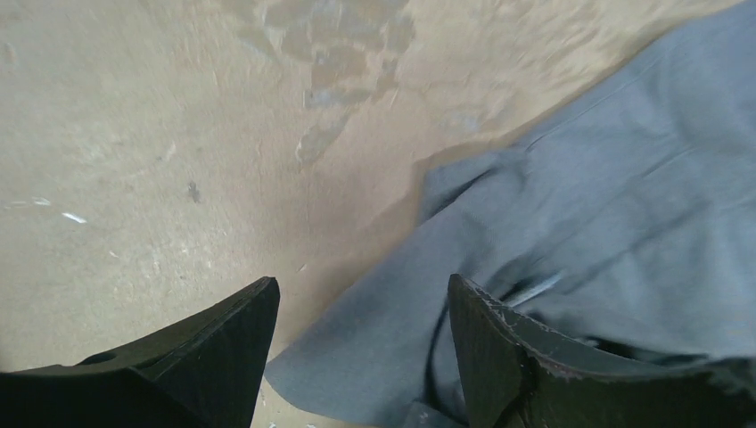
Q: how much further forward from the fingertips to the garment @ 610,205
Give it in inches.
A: 2.8 inches.
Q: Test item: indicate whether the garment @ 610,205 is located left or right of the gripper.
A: Right.
